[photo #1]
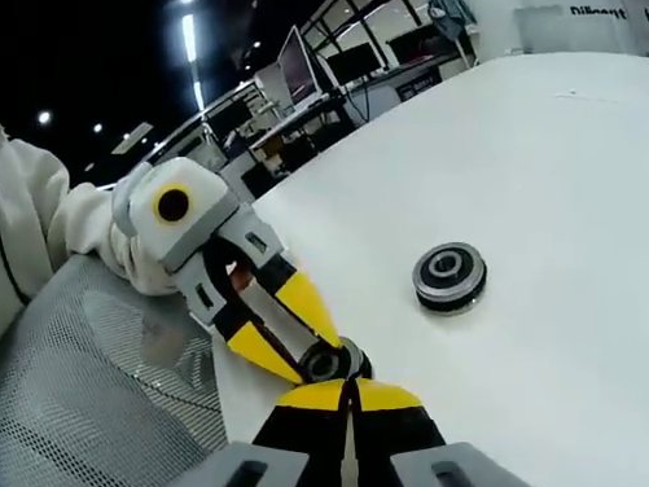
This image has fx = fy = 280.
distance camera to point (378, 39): 335.1 cm
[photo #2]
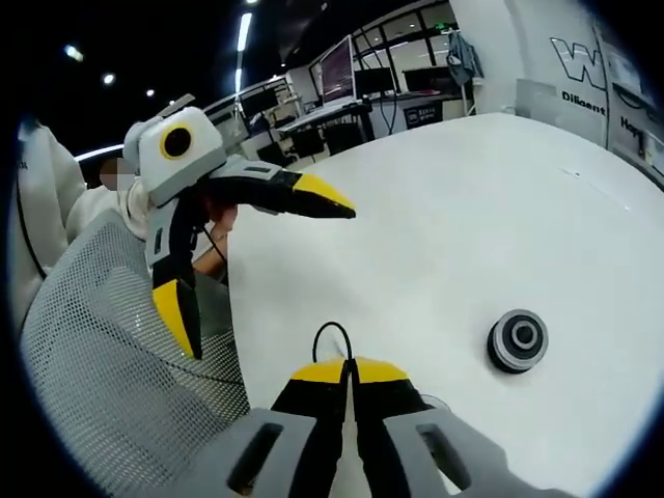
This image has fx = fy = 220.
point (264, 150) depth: 331.3 cm
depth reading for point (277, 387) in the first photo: 16.3 cm
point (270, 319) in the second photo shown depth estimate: 19.0 cm
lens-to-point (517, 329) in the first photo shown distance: 10.6 cm
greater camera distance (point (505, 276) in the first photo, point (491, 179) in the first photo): point (491, 179) in the first photo
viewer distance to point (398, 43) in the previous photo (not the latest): 274.9 cm
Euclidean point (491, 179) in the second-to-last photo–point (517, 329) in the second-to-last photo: 15.4 cm
